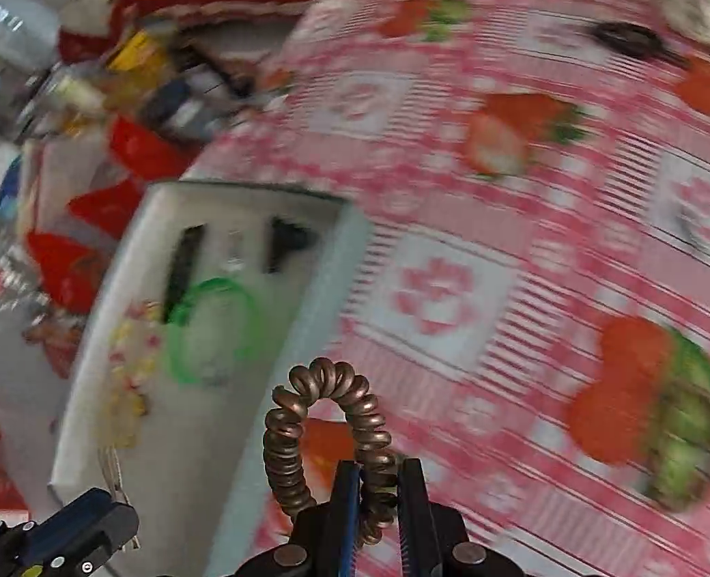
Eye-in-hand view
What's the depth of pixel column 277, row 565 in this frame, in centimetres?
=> 6.4 centimetres.
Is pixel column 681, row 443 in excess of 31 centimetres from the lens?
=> No.
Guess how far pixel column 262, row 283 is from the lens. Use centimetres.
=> 27.2 centimetres.
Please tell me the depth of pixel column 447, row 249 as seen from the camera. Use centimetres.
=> 23.2 centimetres.
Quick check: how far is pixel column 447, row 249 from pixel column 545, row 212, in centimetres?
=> 6.1 centimetres.
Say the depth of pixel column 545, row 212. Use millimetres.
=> 217 millimetres.
